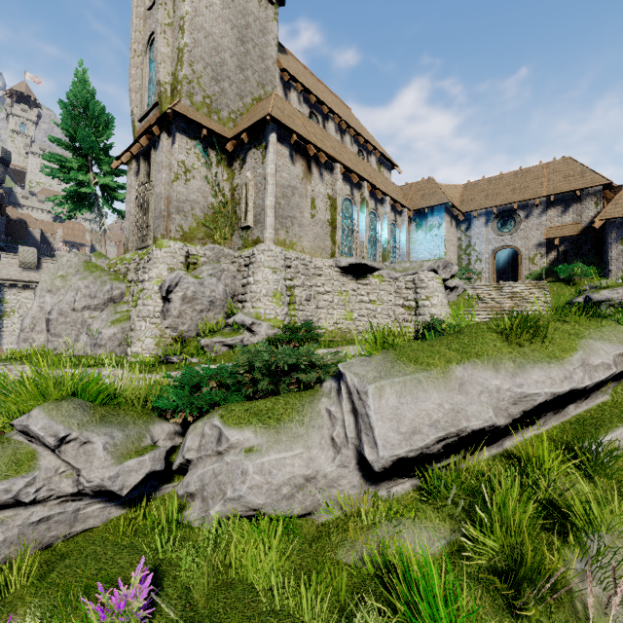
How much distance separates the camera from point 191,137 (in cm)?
1476

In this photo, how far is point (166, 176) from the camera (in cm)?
1446

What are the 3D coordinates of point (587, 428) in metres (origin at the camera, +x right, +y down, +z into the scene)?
(4.78, 2.03, 5.39)

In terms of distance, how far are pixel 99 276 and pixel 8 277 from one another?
24.7 m

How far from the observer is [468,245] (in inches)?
998

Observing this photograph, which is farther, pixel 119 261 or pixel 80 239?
pixel 80 239

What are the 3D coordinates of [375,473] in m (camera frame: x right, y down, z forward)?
(0.94, 2.39, 4.59)

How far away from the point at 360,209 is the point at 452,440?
17.9 meters

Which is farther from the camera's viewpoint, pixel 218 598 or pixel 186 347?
pixel 186 347

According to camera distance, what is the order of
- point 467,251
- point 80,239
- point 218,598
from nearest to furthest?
point 218,598 < point 467,251 < point 80,239

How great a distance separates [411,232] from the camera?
83.6 ft

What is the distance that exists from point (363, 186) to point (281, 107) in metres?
6.86

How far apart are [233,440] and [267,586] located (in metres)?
1.87

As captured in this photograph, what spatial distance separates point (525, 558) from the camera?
372 centimetres

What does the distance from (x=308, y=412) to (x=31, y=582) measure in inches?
159

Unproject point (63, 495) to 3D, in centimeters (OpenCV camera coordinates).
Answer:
(-348, 259, 438)

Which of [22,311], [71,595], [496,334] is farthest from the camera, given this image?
[22,311]

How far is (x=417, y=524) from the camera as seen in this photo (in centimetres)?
448

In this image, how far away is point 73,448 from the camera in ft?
14.1

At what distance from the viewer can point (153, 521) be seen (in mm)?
4941

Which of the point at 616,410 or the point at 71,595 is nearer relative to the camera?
the point at 71,595

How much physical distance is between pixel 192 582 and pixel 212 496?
3.66 ft

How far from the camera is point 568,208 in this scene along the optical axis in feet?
69.8
